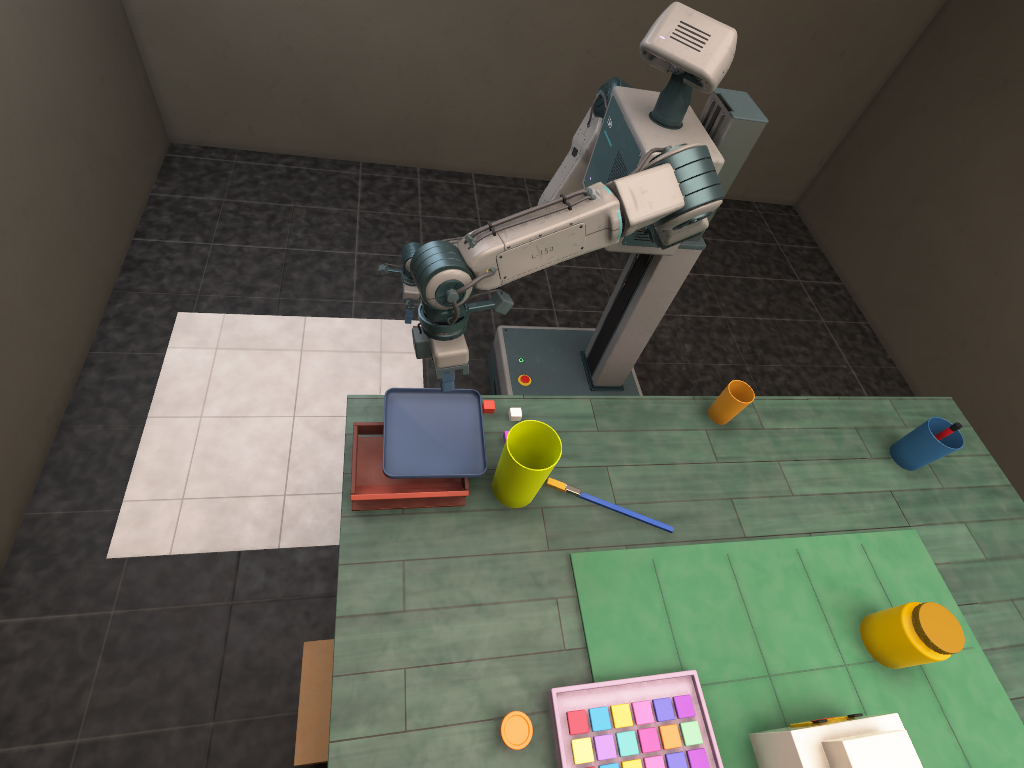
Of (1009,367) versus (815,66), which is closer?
(1009,367)

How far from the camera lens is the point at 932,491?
53.15 inches

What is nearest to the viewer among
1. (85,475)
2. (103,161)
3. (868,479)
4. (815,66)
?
(868,479)

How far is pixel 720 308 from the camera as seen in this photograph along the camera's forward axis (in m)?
2.738

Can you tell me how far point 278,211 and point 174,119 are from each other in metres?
0.678

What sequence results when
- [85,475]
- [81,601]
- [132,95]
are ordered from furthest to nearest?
[132,95] > [85,475] > [81,601]

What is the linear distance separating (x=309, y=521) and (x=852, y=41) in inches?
129.36

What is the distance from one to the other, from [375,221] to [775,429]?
2.029 metres

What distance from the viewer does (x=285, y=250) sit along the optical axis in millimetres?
2373

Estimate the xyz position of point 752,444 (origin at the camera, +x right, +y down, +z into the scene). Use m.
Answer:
(0.594, 0.149, 1.321)

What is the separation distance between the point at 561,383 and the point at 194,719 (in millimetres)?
1428

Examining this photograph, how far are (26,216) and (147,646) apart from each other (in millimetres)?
1291

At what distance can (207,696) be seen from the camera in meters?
1.420

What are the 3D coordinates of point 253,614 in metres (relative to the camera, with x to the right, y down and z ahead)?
(-0.749, 0.668, 1.549)

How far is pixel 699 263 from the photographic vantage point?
9.573ft

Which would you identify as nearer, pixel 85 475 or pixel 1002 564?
pixel 1002 564

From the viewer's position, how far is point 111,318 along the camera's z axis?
200.7 cm

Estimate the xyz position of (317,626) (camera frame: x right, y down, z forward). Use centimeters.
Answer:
(-56.9, 70.9, 156.4)

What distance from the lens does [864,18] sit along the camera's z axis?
2.551 m

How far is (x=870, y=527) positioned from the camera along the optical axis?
1.250 m

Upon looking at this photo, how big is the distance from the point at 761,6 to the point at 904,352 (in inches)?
71.08

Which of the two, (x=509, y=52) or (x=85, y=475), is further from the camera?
(x=509, y=52)

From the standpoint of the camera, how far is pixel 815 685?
100.8 centimetres
